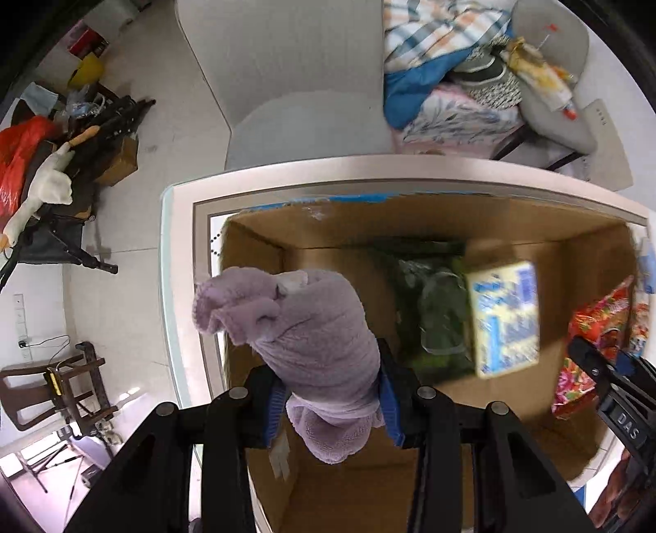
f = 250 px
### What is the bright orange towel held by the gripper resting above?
The towel in the gripper is pale purple, not bright orange, and it is above a cardboard box.

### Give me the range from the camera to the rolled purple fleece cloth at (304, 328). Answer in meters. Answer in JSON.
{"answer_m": 0.081}

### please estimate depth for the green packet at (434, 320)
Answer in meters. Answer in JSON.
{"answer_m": 0.165}

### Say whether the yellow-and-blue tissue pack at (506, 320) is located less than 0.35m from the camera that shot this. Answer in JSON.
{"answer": true}

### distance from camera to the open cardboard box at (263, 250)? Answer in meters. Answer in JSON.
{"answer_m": 0.168}

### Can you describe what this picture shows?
A black robot gripper holds a bundled purple cloth over a cardboard box with several packets in it, with chairs and a pile of fabrics in the room around it.

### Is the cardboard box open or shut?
The cardboard box is open at the top.

